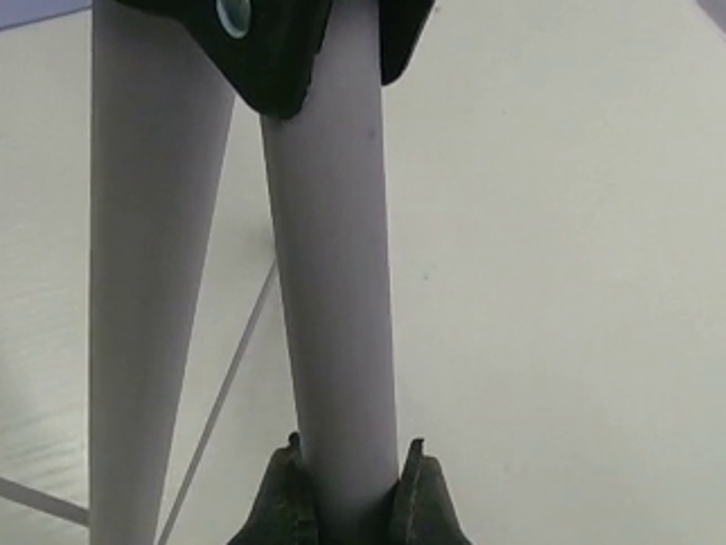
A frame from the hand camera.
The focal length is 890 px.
Along the viewing direction, how far away is pixel (x=145, y=307), in centimeters?

approx. 16.7 cm

Distance of pixel (x=614, y=82) from the lens, in centimeters?

approx. 54.9 cm

How far off is pixel (x=488, y=341) from whoever took this picture, in centimeters?

approx. 41.1 cm

How far away does pixel (x=571, y=147) sit from the point where this was shot, in centimeters?

approx. 50.4 cm

distance camera pixel (x=422, y=302)
(Unit: centimeters)

approx. 41.5 cm

